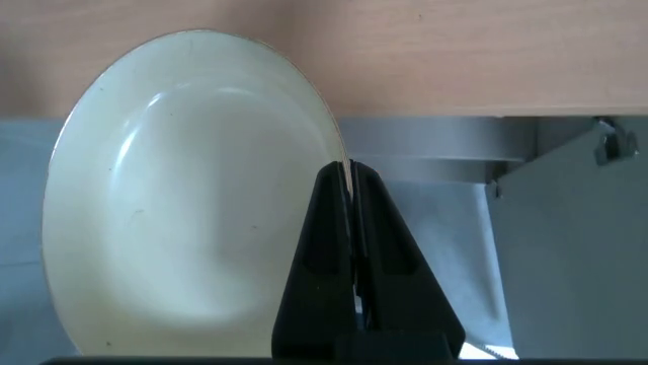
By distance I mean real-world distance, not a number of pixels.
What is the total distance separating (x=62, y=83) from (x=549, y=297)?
0.691 m

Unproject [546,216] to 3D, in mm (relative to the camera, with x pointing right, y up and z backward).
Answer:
(315, -49, -463)

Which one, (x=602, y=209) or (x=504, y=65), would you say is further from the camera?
(x=602, y=209)

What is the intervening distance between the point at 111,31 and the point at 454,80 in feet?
1.057

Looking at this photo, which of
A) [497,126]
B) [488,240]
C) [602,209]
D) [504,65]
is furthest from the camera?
[488,240]

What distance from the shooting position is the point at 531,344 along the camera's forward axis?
620mm

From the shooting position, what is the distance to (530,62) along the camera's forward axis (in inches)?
8.68

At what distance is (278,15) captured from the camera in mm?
270

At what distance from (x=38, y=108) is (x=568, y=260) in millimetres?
643

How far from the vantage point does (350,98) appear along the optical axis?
0.251 meters

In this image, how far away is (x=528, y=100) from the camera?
0.220m

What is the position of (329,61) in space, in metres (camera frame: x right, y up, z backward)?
(0.005, 0.093, -0.256)

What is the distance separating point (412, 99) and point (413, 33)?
0.049 metres

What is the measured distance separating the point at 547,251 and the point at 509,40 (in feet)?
1.240

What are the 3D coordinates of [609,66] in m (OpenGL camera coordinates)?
(0.183, 0.074, -0.209)

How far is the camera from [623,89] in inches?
8.15

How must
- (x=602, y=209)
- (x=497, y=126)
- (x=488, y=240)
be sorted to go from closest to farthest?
(x=602, y=209), (x=497, y=126), (x=488, y=240)

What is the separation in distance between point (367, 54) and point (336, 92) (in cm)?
3.6

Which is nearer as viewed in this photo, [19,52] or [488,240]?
[19,52]

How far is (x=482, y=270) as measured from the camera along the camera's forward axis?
870mm

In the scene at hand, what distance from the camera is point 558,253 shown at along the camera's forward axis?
1.448 feet

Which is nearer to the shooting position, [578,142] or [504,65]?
[504,65]

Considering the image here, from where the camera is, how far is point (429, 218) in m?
0.914
